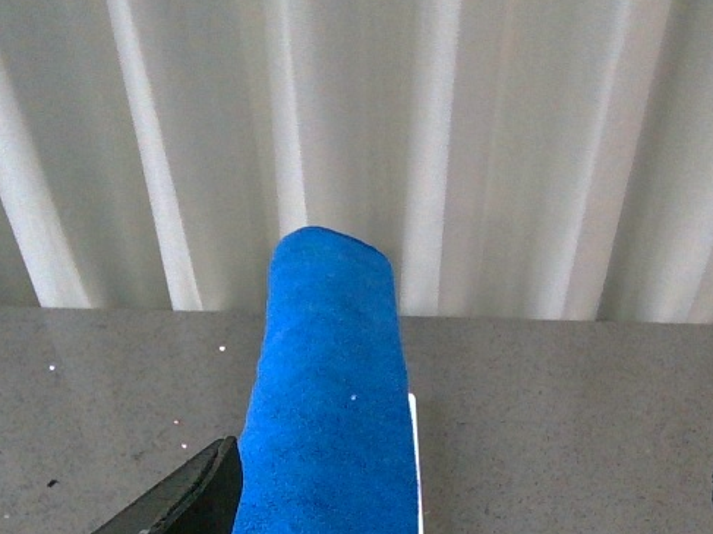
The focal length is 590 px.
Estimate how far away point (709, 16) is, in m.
0.567
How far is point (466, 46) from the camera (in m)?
0.549
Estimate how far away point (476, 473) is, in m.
0.494
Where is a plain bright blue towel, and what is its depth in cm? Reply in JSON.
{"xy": [325, 528], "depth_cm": 26.7}
